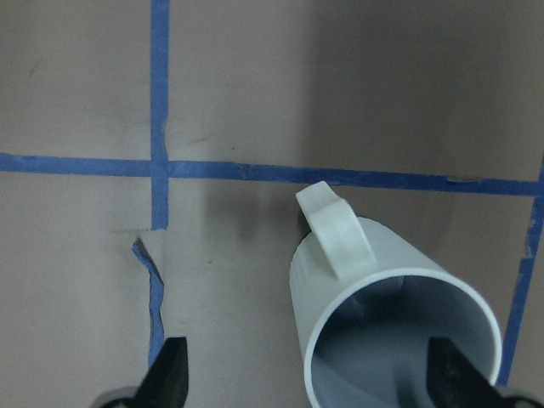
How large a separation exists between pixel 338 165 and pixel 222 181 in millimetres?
68

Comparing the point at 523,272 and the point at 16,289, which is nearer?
the point at 16,289

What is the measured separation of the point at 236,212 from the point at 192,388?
122 millimetres

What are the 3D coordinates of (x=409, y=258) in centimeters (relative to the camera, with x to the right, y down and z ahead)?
(5.7, 2.4, 16.7)

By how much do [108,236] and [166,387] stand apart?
0.133 metres

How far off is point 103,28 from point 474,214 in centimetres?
23.7

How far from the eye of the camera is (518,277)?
0.256 meters

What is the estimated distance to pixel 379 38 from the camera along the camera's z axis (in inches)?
8.46

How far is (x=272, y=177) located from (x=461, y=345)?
12.9 cm

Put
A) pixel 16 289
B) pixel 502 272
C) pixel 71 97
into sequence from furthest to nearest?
pixel 502 272, pixel 16 289, pixel 71 97

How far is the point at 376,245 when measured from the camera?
18.1cm

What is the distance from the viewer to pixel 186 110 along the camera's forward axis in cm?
21.5

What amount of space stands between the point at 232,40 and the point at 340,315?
6.79 inches

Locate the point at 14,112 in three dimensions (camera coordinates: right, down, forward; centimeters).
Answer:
(-13.9, -4.8, 20.9)

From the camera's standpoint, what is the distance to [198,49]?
20.9cm

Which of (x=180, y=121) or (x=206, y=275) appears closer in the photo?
(x=180, y=121)

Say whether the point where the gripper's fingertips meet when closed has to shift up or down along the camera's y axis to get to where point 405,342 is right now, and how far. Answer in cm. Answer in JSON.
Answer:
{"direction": "down", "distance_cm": 2.0}

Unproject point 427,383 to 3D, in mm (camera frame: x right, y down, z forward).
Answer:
(57, 67, 146)

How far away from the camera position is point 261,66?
21.3 centimetres

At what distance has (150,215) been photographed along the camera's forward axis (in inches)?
8.94

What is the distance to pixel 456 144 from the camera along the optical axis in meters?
0.232

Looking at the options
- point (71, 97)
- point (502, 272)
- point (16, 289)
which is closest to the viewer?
point (71, 97)

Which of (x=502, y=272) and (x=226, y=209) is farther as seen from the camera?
(x=502, y=272)

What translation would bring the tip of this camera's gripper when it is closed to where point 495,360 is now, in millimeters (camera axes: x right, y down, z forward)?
(80, 8, 4)

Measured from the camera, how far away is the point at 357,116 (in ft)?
0.733

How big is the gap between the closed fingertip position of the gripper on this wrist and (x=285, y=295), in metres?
0.085

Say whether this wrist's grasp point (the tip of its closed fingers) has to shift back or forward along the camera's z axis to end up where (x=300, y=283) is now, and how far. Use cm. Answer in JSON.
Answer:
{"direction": "forward", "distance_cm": 3.4}
